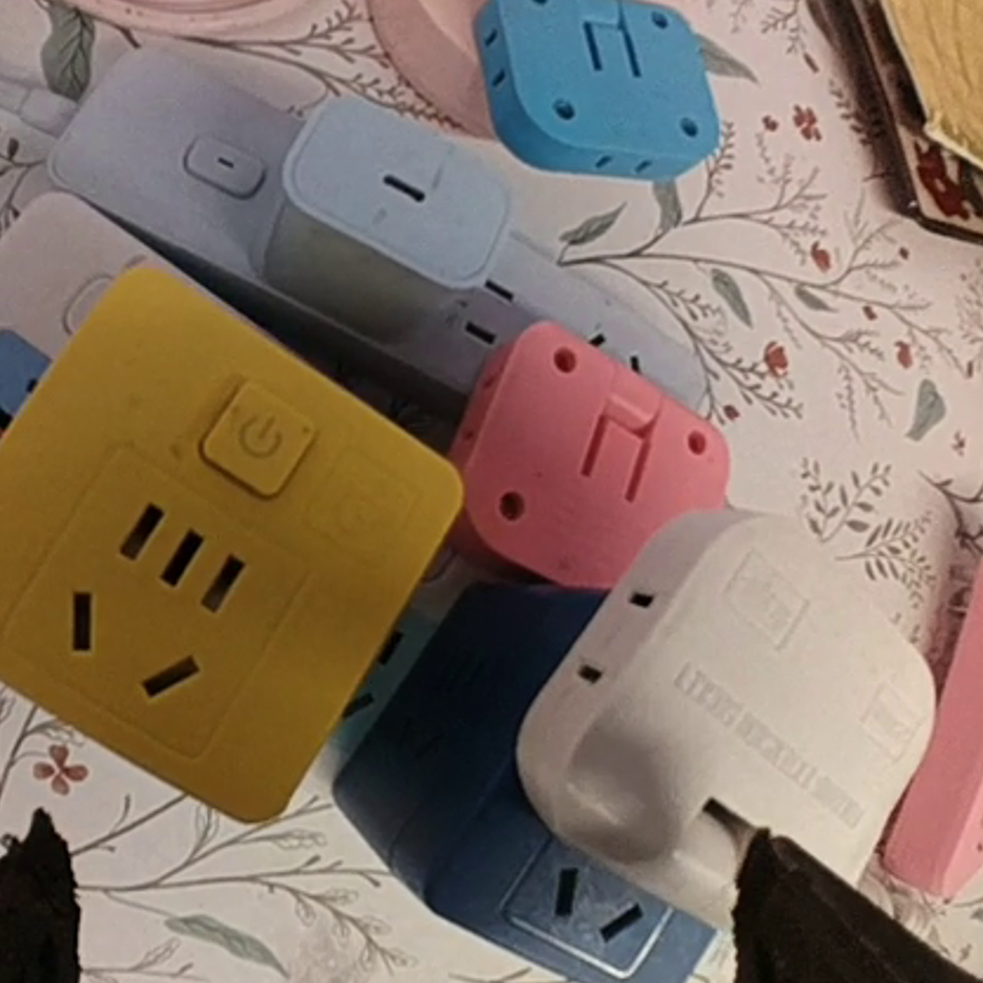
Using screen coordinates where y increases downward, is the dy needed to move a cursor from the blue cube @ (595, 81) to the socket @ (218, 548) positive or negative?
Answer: Positive
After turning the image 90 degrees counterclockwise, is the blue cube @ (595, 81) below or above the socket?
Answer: Above
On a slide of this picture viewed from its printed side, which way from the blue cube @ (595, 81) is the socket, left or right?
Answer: Left
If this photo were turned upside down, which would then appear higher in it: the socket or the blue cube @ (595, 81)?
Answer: The socket
